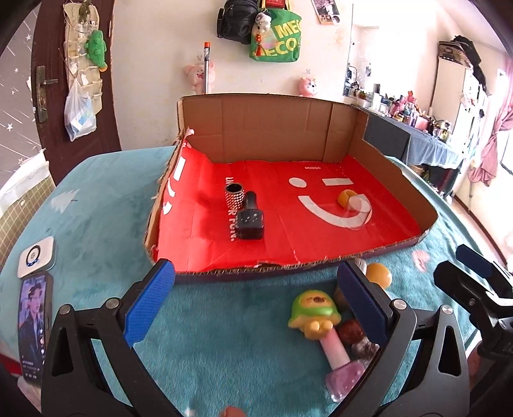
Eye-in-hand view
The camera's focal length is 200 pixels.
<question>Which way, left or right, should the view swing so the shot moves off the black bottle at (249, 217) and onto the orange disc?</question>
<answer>right</answer>
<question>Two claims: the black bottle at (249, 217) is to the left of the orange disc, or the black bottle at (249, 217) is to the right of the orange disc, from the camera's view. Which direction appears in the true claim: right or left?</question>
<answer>left</answer>
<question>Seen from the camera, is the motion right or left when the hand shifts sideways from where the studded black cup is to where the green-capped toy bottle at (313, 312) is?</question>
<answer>right</answer>
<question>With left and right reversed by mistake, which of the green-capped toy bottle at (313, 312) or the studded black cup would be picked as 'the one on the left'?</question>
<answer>the green-capped toy bottle</answer>
